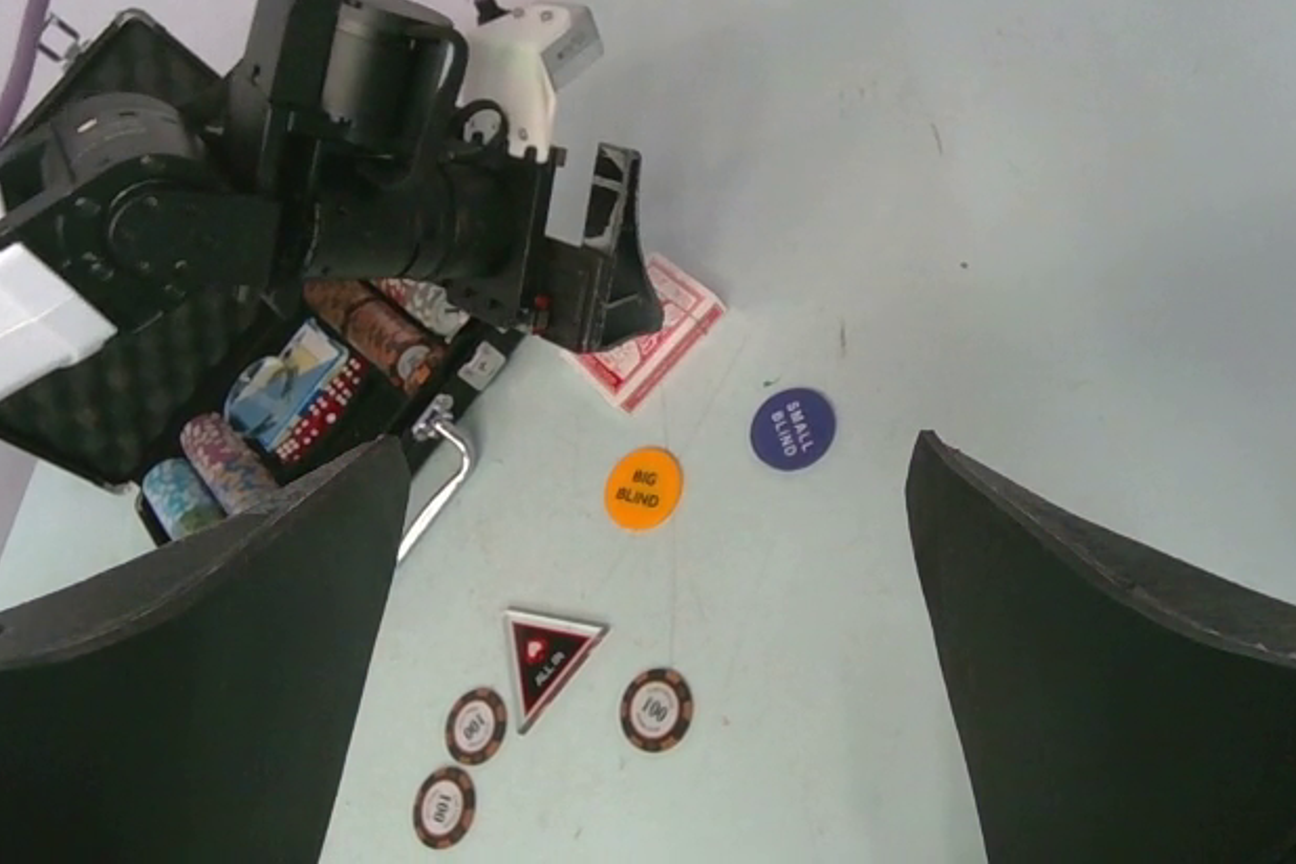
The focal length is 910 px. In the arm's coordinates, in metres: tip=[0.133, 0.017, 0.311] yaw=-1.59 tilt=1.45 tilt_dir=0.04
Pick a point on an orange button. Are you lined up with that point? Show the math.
Orange button: at (644, 485)
Spot straight below the gripper: (991, 731)
Error right in the image ≈ -0.167 m
Error up in the image ≈ 0.146 m
Image right, in the arm's axes = (cos(yaw), sin(yaw)) = (cos(-1.59), sin(-1.59)) = (-0.019, -1.000)
Image up, in the arm's axes = (-sin(yaw), cos(yaw)) = (1.000, -0.019)
Move = error right × image right + error up × image up = -0.167 × (-0.019, -1.000) + 0.146 × (1.000, -0.019) = (0.149, 0.164) m
New position = tip + move = (0.133, 0.017) + (0.149, 0.164) = (0.282, 0.181) m
Length of the move = √(0.149² + 0.164²) = 0.222 m
Lined up (within 0.02 m)? 0.222 ≥ 0.02, so no
